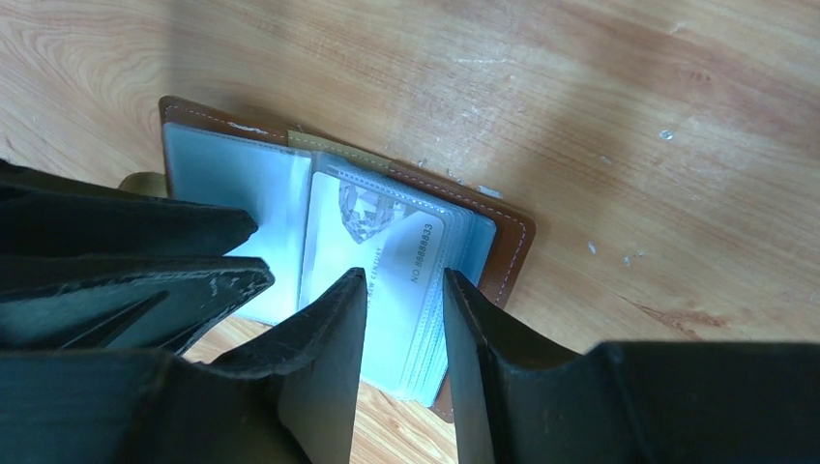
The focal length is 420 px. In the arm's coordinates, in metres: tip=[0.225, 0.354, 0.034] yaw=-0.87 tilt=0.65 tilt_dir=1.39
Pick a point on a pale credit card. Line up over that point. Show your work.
Pale credit card: at (387, 232)
Where the gripper would land: (400, 269)
Gap right in the image ≈ -0.005 m
Gap up in the image ≈ 0.014 m
Image right, in the arm's axes = (cos(yaw), sin(yaw)) = (cos(-0.87), sin(-0.87)) = (0.645, -0.764)
Image up, in the arm's axes = (-sin(yaw), cos(yaw)) = (0.764, 0.645)
Move = gap right × image right + gap up × image up = -0.005 × (0.645, -0.764) + 0.014 × (0.764, 0.645) = (0.007, 0.013) m
New position = tip + move = (0.225, 0.354) + (0.007, 0.013) = (0.232, 0.367) m
Length of the move = √(0.007² + 0.013²) = 0.015 m
Already lined up (within 0.02 m)? 0.015 < 0.02, so yes
